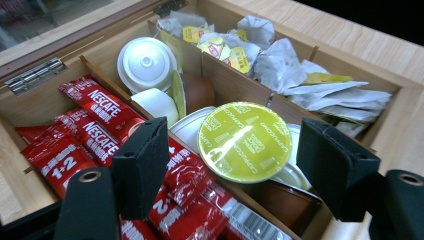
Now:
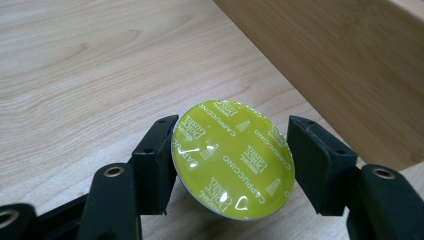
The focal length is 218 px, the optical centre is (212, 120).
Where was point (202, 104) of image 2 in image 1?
moved
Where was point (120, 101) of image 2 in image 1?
out of view
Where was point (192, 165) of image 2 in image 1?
moved
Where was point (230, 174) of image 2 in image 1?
moved
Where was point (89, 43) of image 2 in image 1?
out of view
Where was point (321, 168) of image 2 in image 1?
on the gripper
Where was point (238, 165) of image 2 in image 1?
moved
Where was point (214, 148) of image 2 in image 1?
moved
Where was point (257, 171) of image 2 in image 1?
moved
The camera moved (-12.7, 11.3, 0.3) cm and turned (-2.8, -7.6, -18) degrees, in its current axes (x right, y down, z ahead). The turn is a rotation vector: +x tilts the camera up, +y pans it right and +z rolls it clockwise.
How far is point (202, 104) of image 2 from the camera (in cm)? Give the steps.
Match in image 1: it moved, so can't triangulate
Estimated depth ≈ 8.6 cm
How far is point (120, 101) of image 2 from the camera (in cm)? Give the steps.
Match in image 1: out of view, so can't triangulate
Estimated depth ≈ 14.4 cm
